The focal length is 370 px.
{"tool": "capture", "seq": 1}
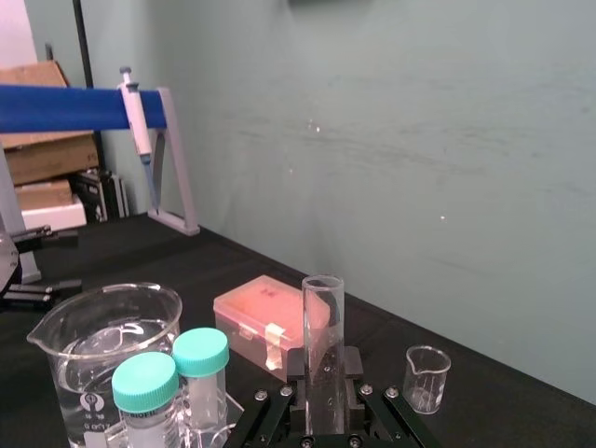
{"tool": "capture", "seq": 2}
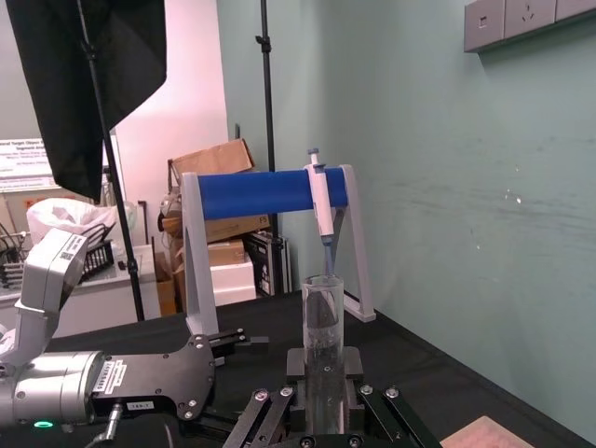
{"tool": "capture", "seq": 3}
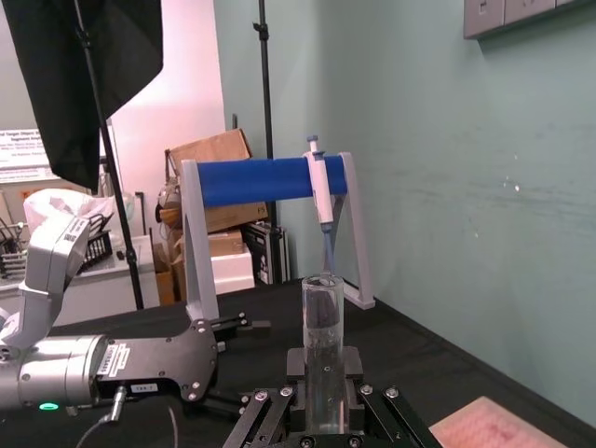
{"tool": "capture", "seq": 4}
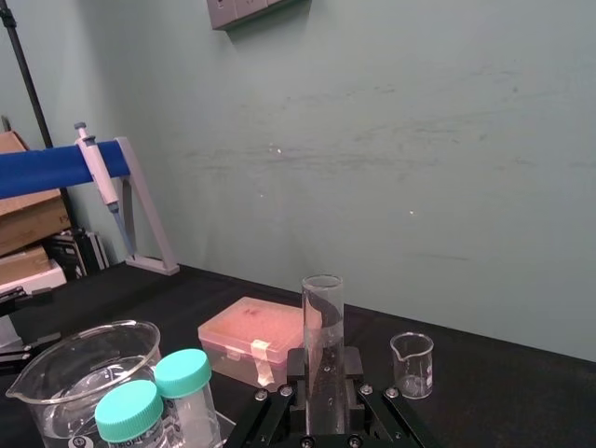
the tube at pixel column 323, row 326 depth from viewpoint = 15.4 cm
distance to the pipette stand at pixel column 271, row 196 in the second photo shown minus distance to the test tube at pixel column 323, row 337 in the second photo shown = 44.5 cm
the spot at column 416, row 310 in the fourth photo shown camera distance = 79.8 cm
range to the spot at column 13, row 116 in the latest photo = 193.5 cm
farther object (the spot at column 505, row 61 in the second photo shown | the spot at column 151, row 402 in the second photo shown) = the spot at column 505, row 61 in the second photo shown
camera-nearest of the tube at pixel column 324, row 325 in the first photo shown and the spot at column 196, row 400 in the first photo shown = the tube at pixel column 324, row 325 in the first photo shown
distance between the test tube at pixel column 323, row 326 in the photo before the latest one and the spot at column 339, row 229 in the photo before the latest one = 118.9 cm
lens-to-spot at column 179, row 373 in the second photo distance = 31.9 cm
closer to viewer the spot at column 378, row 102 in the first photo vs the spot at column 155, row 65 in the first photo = the spot at column 378, row 102 in the first photo
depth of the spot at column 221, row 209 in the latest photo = 110.0 cm
